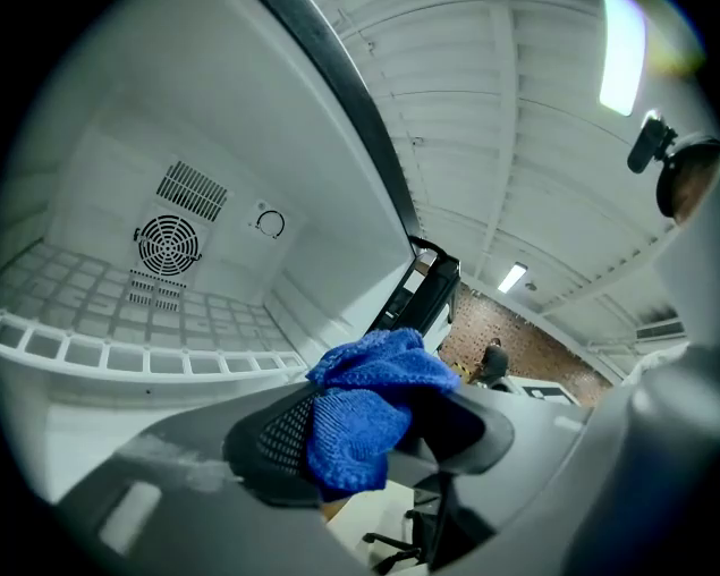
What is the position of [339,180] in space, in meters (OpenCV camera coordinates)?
(-0.015, -0.075, 0.109)

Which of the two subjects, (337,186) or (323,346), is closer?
(337,186)

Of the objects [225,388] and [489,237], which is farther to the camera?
[489,237]

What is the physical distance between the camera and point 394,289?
19.9cm

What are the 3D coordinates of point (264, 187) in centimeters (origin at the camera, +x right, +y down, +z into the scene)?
(-13.9, -14.6, 21.3)

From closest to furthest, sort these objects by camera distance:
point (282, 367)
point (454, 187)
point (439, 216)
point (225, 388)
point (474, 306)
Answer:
point (282, 367) → point (225, 388) → point (454, 187) → point (439, 216) → point (474, 306)

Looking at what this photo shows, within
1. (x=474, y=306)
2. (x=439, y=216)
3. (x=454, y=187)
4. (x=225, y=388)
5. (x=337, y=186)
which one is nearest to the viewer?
(x=337, y=186)

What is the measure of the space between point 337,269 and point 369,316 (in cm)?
7.9

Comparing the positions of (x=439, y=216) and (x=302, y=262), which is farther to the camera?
(x=439, y=216)

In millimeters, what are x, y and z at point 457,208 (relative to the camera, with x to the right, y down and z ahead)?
(1462, -1224, 2245)

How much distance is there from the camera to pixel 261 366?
16.4cm

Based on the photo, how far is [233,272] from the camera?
237 millimetres

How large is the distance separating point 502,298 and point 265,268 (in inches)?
164.07

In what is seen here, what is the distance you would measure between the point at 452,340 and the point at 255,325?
3862 mm

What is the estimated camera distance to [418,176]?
218.4 cm

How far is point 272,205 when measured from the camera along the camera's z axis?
0.776 feet

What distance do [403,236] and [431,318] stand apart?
3.84 inches

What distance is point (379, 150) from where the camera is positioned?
8.3 cm

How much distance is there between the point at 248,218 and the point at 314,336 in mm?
198

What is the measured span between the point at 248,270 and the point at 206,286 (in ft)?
0.23

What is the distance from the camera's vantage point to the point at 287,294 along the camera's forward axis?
26.7cm

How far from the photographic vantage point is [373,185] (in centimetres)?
9.8

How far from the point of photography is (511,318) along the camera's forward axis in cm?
280.6
